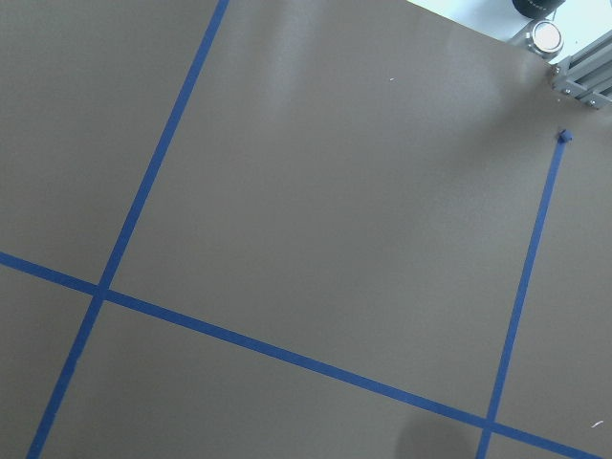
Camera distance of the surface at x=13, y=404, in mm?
385 mm
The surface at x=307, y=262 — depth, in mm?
439 mm
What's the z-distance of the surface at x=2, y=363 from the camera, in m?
0.388 m
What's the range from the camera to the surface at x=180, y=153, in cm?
43.2 cm
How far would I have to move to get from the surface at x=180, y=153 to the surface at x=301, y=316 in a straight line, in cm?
19.8 cm
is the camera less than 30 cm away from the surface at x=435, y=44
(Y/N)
N
